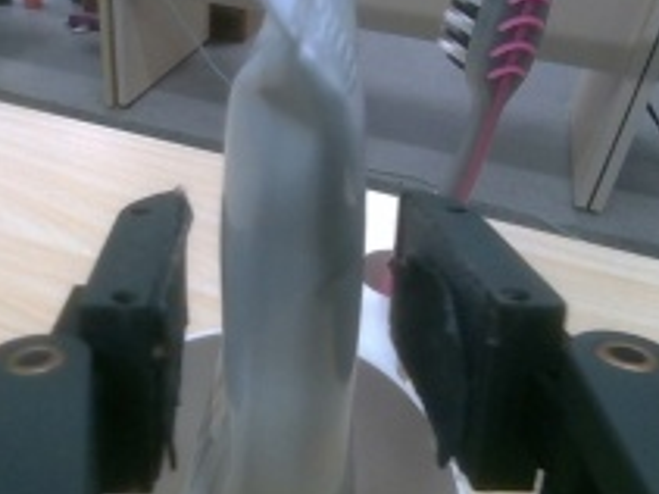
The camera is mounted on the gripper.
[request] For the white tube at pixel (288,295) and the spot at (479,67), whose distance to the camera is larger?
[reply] The spot at (479,67), I'd say.
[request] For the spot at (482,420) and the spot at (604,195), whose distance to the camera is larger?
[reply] The spot at (604,195), I'd say.
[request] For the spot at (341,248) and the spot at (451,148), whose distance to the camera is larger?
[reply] The spot at (451,148), I'd say.
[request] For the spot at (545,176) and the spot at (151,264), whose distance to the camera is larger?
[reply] The spot at (545,176), I'd say.
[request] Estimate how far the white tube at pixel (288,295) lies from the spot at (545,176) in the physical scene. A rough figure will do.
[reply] Straight line: 168 centimeters.
